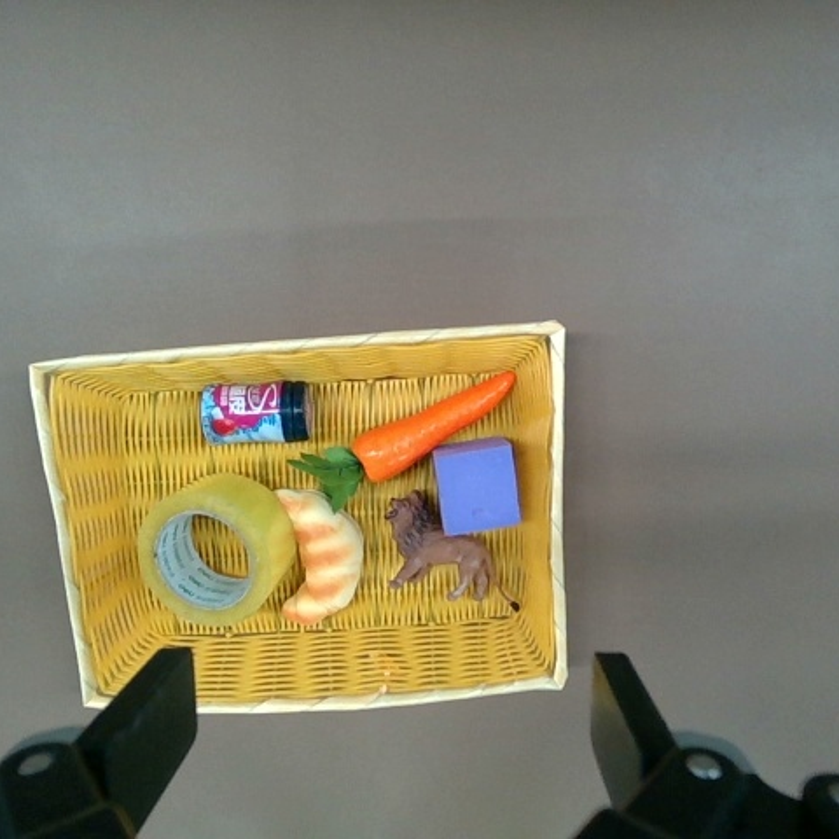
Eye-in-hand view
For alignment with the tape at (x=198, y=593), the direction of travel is left.
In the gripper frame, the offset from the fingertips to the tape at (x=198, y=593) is 18.1 cm to the left, 11.9 cm down and 36.2 cm forward.
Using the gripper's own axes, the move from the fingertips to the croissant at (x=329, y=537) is 7.8 cm to the left, 7.6 cm down and 37.1 cm forward.
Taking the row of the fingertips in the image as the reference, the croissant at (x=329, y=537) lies above it.
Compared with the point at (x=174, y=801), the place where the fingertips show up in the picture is higher.
